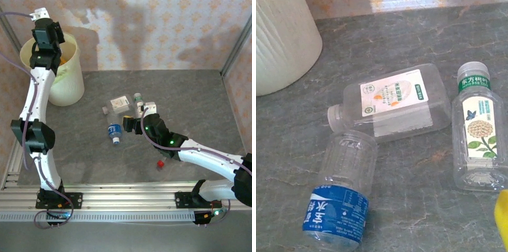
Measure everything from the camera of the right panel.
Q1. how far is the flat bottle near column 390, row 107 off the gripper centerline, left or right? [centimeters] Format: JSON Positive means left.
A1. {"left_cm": -2.5}

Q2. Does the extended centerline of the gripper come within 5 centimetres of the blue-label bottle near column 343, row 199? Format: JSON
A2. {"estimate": false}

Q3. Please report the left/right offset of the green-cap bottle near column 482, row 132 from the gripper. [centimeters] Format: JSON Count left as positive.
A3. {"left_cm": -11.4}

